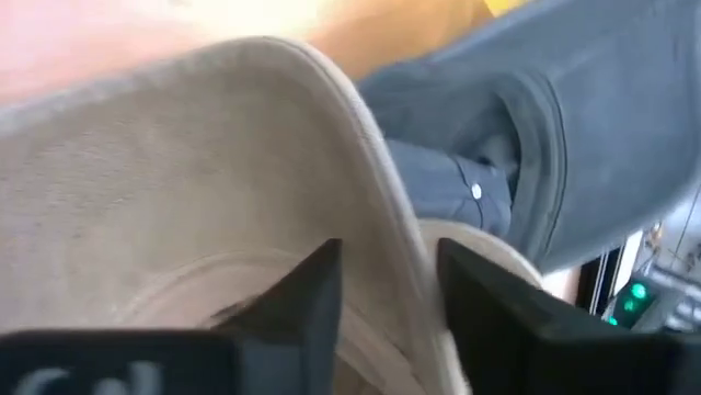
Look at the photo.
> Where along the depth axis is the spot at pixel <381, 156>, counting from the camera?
8.9 cm
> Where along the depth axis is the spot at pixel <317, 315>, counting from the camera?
6.9 cm
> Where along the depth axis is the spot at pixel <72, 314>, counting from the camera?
14.2 cm
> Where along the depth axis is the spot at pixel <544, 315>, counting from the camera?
6.1 cm
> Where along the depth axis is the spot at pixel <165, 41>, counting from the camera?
13.5 cm
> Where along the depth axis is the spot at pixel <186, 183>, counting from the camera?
14.2 cm
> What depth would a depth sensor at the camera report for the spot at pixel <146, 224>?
14.3 cm
